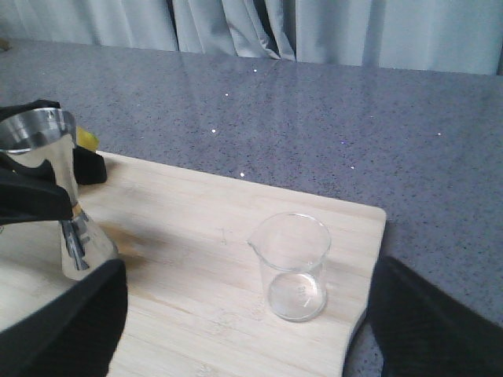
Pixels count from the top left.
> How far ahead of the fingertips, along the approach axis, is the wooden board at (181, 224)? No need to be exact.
Approximately 22 centimeters
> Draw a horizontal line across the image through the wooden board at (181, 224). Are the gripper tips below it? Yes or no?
Yes
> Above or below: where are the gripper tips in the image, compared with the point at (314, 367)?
Above
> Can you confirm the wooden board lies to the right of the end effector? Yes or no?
No
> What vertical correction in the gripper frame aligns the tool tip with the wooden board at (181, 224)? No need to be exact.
9 centimeters down
